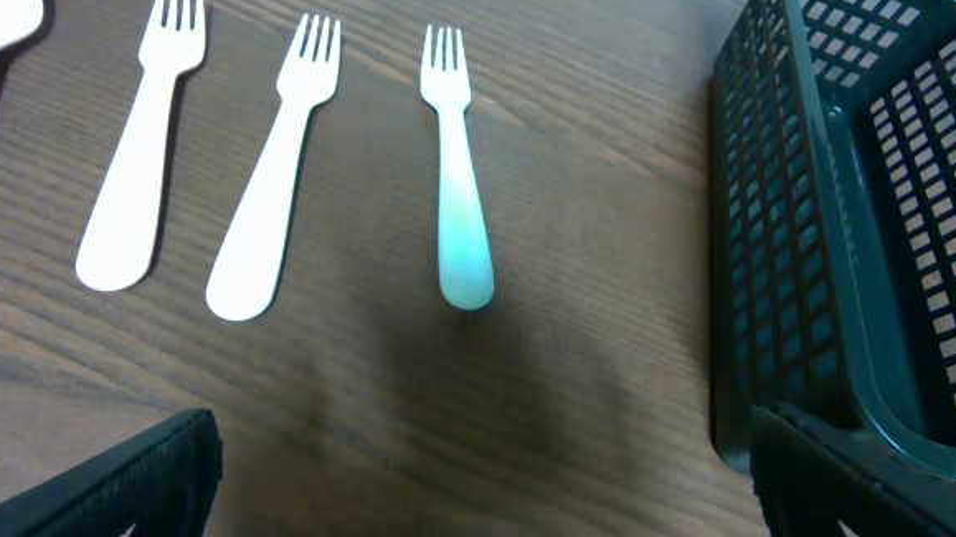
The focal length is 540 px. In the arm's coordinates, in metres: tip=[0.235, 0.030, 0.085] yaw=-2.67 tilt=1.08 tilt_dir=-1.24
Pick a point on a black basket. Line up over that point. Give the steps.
Black basket: pixel (864, 172)
Spot straight below the gripper: (414, 510)
Error right in the picture ≈ 0.252 m
Error up in the picture ≈ 0.192 m
Picture right, in the arm's axes = (cos(yaw), sin(yaw)) = (cos(-2.67), sin(-2.67)) = (-0.891, -0.454)
Picture up, in the arm's axes = (-sin(yaw), cos(yaw)) = (0.454, -0.891)
Move = error right × picture right + error up × picture up = 0.252 × (-0.891, -0.454) + 0.192 × (0.454, -0.891) = (-0.137, -0.285) m
Goal = tip + move = (0.235, 0.030) + (-0.137, -0.285) = (0.098, -0.255) m
Length of the move = √((-0.137)² + (-0.285)²) = 0.316 m
Already lined up (within 0.02 m)? 0.316 ≥ 0.02, so no
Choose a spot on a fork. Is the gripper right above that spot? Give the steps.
Fork: pixel (245, 278)
Spot straight below the gripper: (414, 510)
Error right in the picture ≈ -0.070 m
Error up in the picture ≈ 0.074 m
Picture right, in the arm's axes = (cos(yaw), sin(yaw)) = (cos(-2.67), sin(-2.67)) = (-0.891, -0.454)
Picture up, in the arm's axes = (-sin(yaw), cos(yaw)) = (0.454, -0.891)
Move = error right × picture right + error up × picture up = -0.070 × (-0.891, -0.454) + 0.074 × (0.454, -0.891) = (0.096, -0.034) m
Goal = tip + move = (0.235, 0.030) + (0.096, -0.034) = (0.331, -0.004) m
Length of the move = √(0.096² + (-0.034)²) = 0.102 m
Lined up (within 0.02 m)? 0.102 ≥ 0.02, so no
